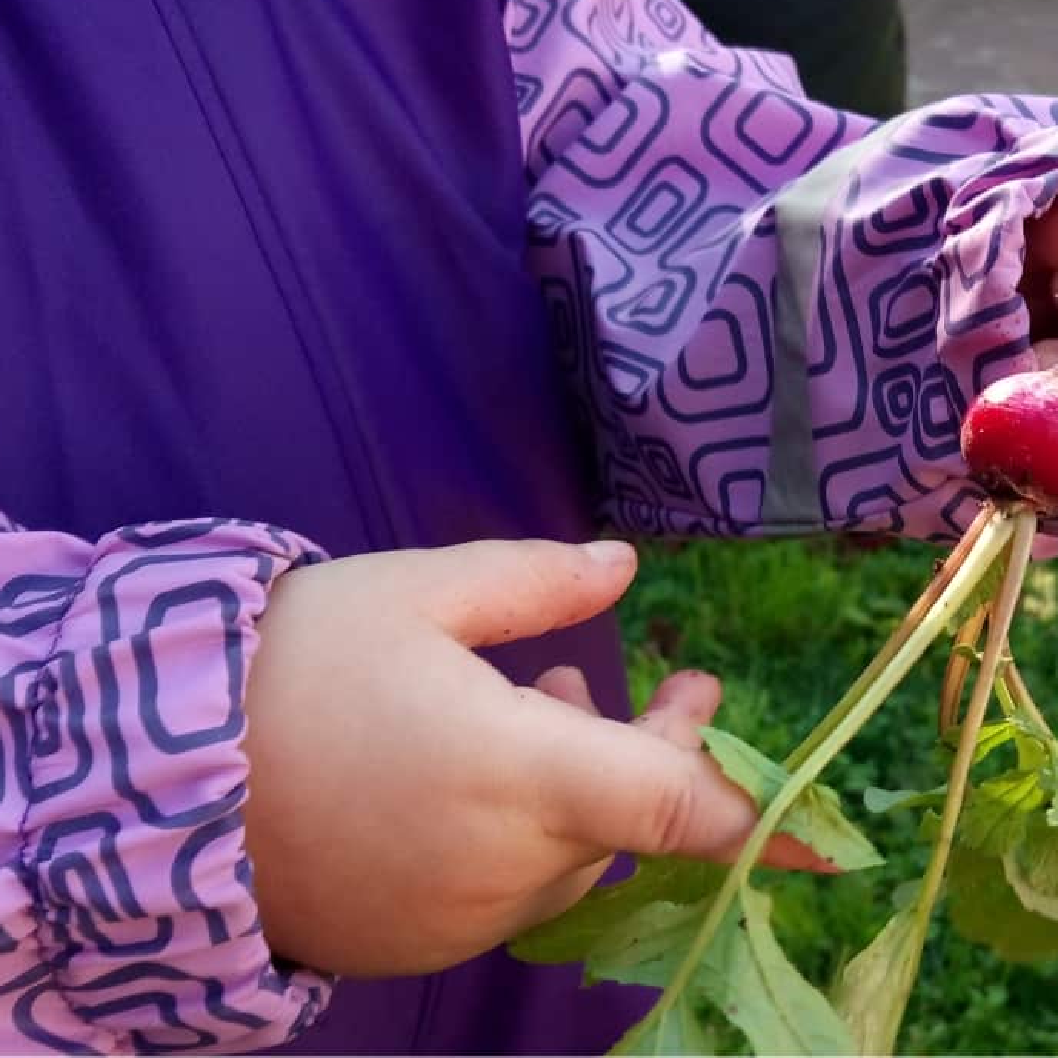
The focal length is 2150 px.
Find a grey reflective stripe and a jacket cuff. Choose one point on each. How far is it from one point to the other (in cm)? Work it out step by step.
Grey reflective stripe: at (797, 343), depth ~ 43.6 cm
Jacket cuff: at (157, 795), depth ~ 33.8 cm
Gap in the image plane ~ 12.9 cm
Depth gap = 43.6 - 33.8 = 9.8 cm
Straight-line distance = sqrt(gap in the image plane**2 + depth gap**2) = sqrt(12.9**2 + 9.8**2) = 16.2 cm
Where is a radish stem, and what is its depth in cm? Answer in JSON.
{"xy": [846, 728], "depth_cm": 37.0}
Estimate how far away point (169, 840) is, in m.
0.34
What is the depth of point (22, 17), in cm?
39.7
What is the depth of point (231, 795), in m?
0.34
